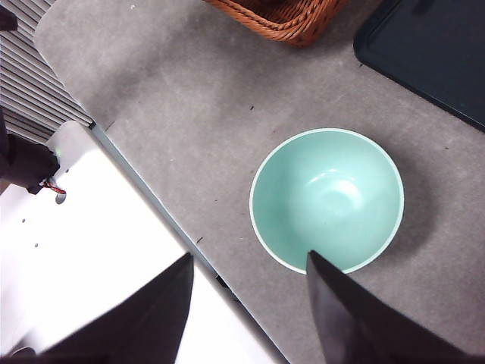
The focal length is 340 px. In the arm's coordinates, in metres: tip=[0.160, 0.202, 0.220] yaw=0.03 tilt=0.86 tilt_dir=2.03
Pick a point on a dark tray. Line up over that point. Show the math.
Dark tray: pixel (425, 43)
Going straight down, the gripper lands at: (348, 297)
Offset right in the image: about 0.096 m
Offset up in the image: about 0.227 m
Image right, in the arm's axes = (cos(yaw), sin(yaw)) = (cos(0.03), sin(0.03)) = (1.000, 0.030)
Image up, in the arm's axes = (-sin(yaw), cos(yaw)) = (-0.030, 1.000)
Move = offset right * image right + offset up * image up = 0.096 * (1.000, 0.030) + 0.227 * (-0.030, 1.000) = (0.089, 0.230) m
New position = tip + move = (0.160, 0.202) + (0.089, 0.230) = (0.249, 0.432) m
Length of the move = sqrt(0.089^2 + 0.230^2) = 0.247 m
Lined up before the move (within 0.02 m)? 0.247 >= 0.02, so no
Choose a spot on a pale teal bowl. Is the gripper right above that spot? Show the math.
Pale teal bowl: pixel (327, 196)
Going straight down, the gripper lands at: (348, 297)
Offset right in the image: about -0.009 m
Offset up in the image: about 0.090 m
Image right, in the arm's axes = (cos(yaw), sin(yaw)) = (cos(0.03), sin(0.03)) = (1.000, 0.030)
Image up, in the arm's axes = (-sin(yaw), cos(yaw)) = (-0.030, 1.000)
Move = offset right * image right + offset up * image up = -0.009 * (1.000, 0.030) + 0.090 * (-0.030, 1.000) = (-0.012, 0.090) m
New position = tip + move = (0.160, 0.202) + (-0.012, 0.090) = (0.148, 0.292) m
Length of the move = sqrt((-0.012)^2 + 0.090^2) = 0.091 m
Lined up (within 0.02 m)? 0.091 >= 0.02, so no
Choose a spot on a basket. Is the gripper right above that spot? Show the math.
Basket: pixel (293, 22)
Going straight down, the gripper lands at: (348, 297)
Offset right in the image: about -0.014 m
Offset up in the image: about 0.239 m
Image right, in the arm's axes = (cos(yaw), sin(yaw)) = (cos(0.03), sin(0.03)) = (1.000, 0.030)
Image up, in the arm's axes = (-sin(yaw), cos(yaw)) = (-0.030, 1.000)
Move = offset right * image right + offset up * image up = -0.014 * (1.000, 0.030) + 0.239 * (-0.030, 1.000) = (-0.021, 0.239) m
New position = tip + move = (0.160, 0.202) + (-0.021, 0.239) = (0.139, 0.441) m
Length of the move = sqrt((-0.021)^2 + 0.239^2) = 0.240 m
Lined up (within 0.02 m)? 0.240 >= 0.02, so no
